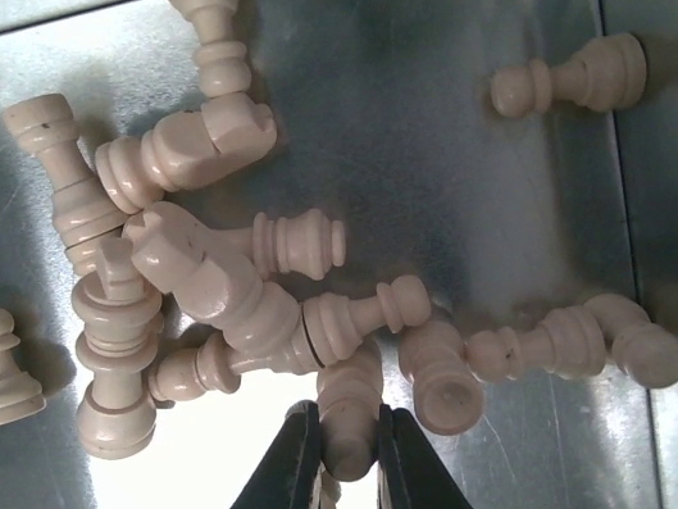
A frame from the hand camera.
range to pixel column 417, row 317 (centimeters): 11.2
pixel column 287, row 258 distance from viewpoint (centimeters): 10.9
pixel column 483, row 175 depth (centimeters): 11.8
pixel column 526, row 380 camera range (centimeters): 12.5
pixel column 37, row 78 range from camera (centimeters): 11.8
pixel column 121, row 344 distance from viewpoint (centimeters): 10.2
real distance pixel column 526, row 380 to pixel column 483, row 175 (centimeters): 5.2
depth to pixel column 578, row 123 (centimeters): 11.5
